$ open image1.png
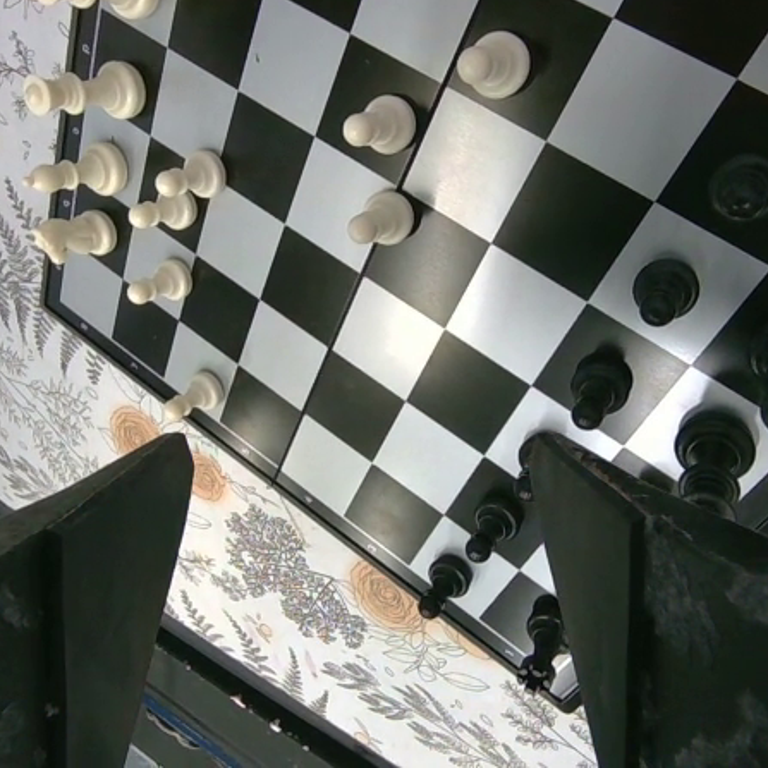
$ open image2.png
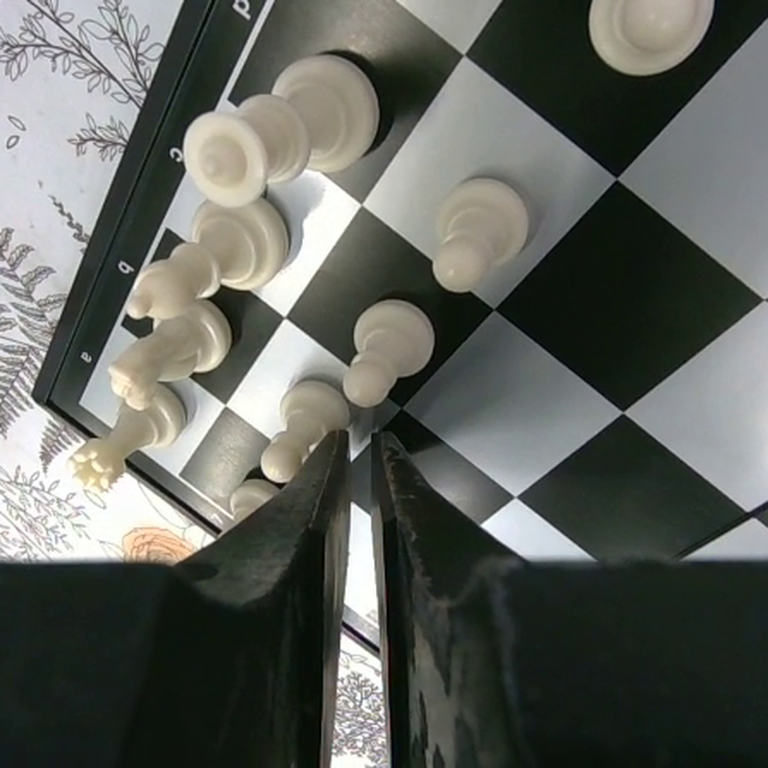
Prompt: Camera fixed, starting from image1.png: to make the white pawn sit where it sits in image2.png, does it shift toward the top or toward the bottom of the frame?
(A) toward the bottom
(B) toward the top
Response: (A)

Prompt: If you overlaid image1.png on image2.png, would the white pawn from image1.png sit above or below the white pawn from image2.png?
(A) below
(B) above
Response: (B)

